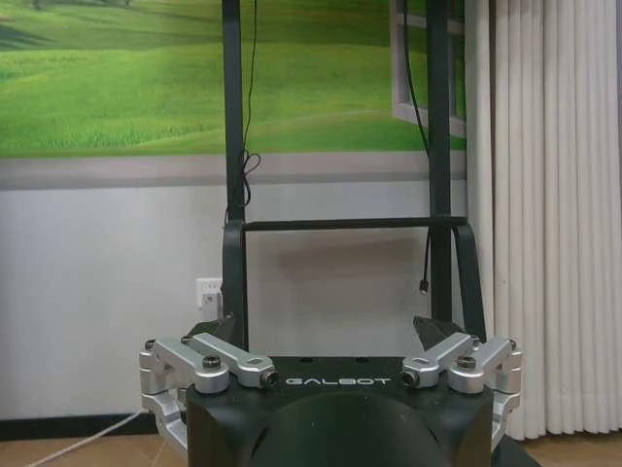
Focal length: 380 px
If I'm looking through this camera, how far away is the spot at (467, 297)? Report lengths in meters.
0.827
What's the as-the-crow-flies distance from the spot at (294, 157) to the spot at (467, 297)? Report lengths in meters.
0.569
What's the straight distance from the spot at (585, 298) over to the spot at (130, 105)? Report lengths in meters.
1.297
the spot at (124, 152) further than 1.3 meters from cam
no
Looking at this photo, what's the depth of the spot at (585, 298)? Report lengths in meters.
0.962
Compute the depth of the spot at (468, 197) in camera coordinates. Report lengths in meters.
1.019
